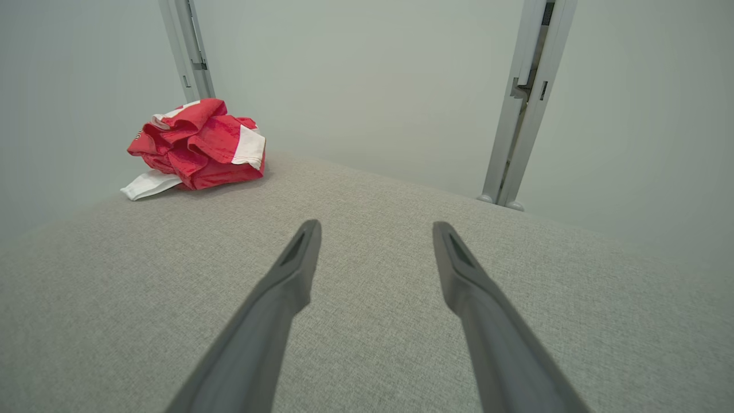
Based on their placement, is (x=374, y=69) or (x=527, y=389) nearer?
(x=527, y=389)

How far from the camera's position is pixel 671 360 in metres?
0.19

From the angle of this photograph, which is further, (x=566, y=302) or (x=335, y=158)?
(x=335, y=158)

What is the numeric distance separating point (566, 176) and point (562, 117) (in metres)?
0.12

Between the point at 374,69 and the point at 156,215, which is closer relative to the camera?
the point at 156,215

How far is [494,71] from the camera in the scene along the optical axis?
0.56 meters

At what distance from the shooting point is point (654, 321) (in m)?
0.22

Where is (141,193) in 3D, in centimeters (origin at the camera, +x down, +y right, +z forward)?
(-1.8, -32.1, 39.7)

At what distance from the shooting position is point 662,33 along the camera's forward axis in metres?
0.42

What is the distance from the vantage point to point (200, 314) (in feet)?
0.77

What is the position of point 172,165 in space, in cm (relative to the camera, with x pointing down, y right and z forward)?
(-5.5, -26.3, 38.0)

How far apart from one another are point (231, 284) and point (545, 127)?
617mm

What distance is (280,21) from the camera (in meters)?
0.75

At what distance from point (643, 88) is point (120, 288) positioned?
78.6cm

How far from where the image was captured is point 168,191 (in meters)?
0.42

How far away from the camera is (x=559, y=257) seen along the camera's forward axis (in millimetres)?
289

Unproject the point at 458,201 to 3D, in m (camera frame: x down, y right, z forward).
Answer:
(-0.007, 0.130, 0.397)

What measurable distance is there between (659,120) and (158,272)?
77.1 centimetres

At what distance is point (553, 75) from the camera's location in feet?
1.70

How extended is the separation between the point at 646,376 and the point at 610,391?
0.03 m

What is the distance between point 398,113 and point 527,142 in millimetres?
298

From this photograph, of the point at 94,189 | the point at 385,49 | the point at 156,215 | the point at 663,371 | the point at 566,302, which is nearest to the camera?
the point at 663,371

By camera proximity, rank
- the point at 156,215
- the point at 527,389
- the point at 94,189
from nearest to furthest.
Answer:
the point at 527,389 < the point at 156,215 < the point at 94,189
